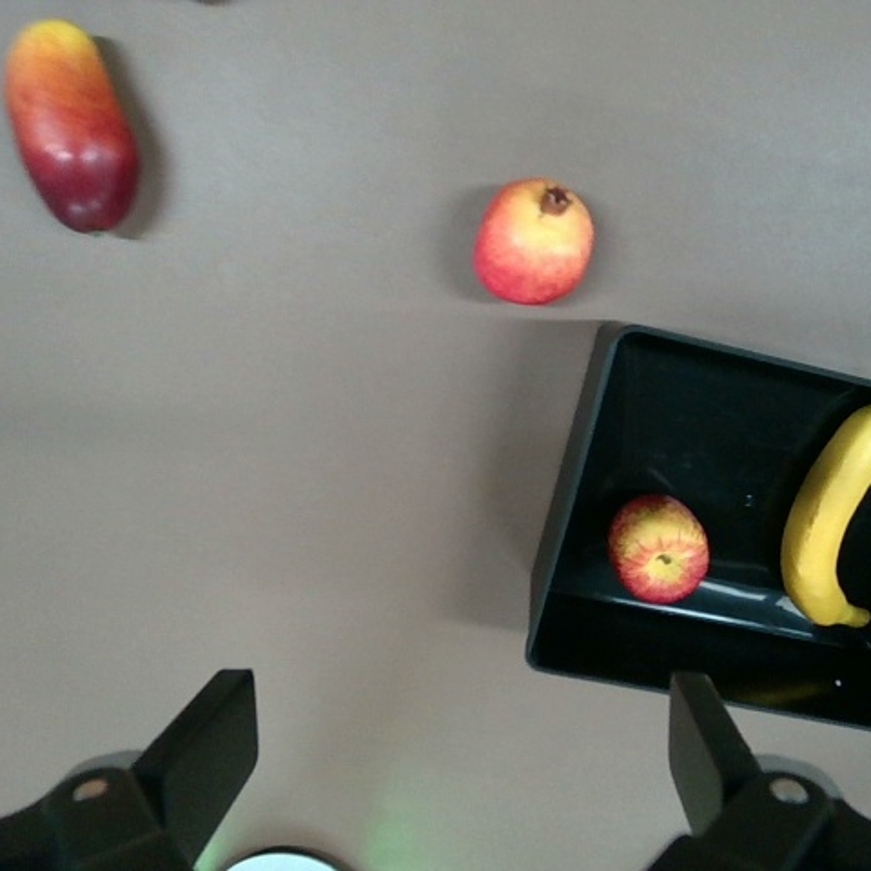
If you spun the picture half a turn, which of the apple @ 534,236 or the banana would sit higher in the frame? Answer: the banana
If a vertical crop line were drawn between the red fruit @ 71,131 and the banana, which side, left or right, should you keep to retain the banana? Answer: right
Left or right: which direction should I push the box @ 721,427 to widen its gap from the photo's centre line? Answer: right
To line the apple up horizontally with the red fruit @ 71,131 in the image, which way should it slide, left or right? Answer: left
Would moving the gripper left in the camera's view bring it closer to the banana? Answer: no
